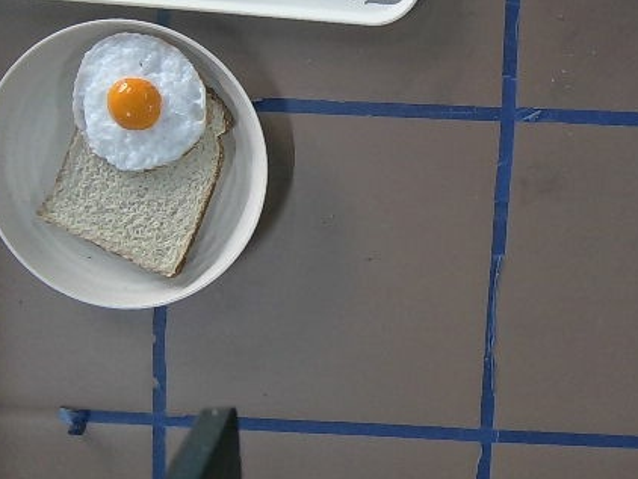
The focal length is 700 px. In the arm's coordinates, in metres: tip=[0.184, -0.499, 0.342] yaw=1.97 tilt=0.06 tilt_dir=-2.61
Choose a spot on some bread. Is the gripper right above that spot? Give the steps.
Bread: at (142, 215)
Spot straight below the gripper: (420, 225)
Offset right in the image: about -0.194 m
Offset up in the image: about 0.014 m
Image right, in the arm's axes = (cos(yaw), sin(yaw)) = (cos(1.97), sin(1.97)) = (-0.389, 0.921)
Image up, in the arm's axes = (-sin(yaw), cos(yaw)) = (-0.921, -0.389)
Move = offset right * image right + offset up * image up = -0.194 * (-0.389, 0.921) + 0.014 * (-0.921, -0.389) = (0.063, -0.184) m
New position = tip + move = (0.184, -0.499) + (0.063, -0.184) = (0.247, -0.683) m
Distance to move = sqrt(0.063^2 + (-0.184)^2) = 0.194 m
Lined up (within 0.02 m)? 0.194 >= 0.02, so no
